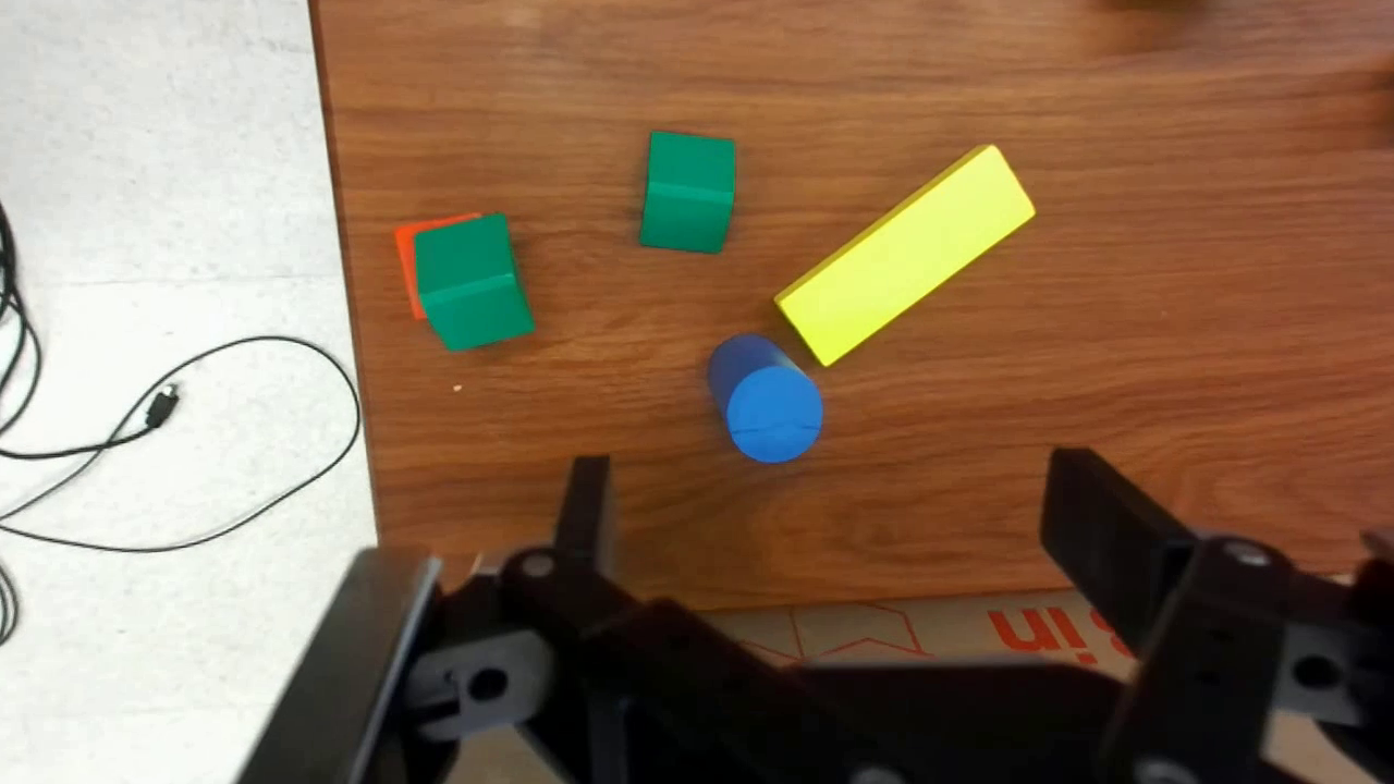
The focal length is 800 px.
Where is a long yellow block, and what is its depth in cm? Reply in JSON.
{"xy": [914, 256], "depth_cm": 28.2}
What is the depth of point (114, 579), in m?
1.09
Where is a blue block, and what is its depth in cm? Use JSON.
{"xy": [777, 417], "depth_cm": 23.2}
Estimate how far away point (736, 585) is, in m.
0.33
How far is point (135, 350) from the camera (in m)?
1.02
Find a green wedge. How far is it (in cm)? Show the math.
Pixel: (688, 194)
Endpoints: (683, 251), (695, 136)
Apparent size = √((695 − 683)² + (251 − 136)²) = 116 px
Real size ≈ 4.0 cm
Depth = focal length × real size ÷ apparent size = 800 × 4.0 ÷ 116 = 27.6 cm
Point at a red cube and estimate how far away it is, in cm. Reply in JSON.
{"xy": [405, 250], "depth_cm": 25.9}
